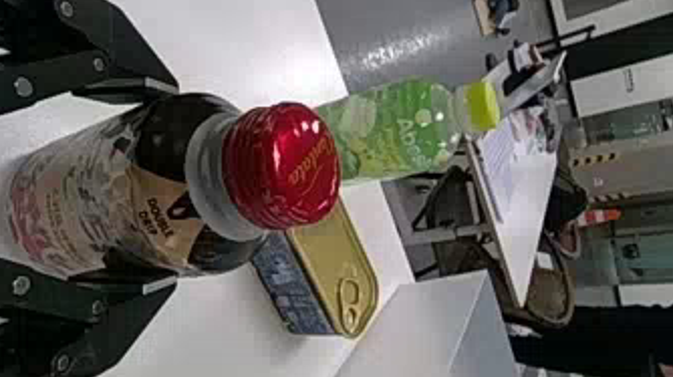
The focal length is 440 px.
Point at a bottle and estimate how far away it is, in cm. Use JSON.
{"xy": [397, 123], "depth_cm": 26.2}
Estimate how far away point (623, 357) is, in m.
1.785
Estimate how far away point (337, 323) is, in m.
0.266
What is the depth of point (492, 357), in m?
0.433
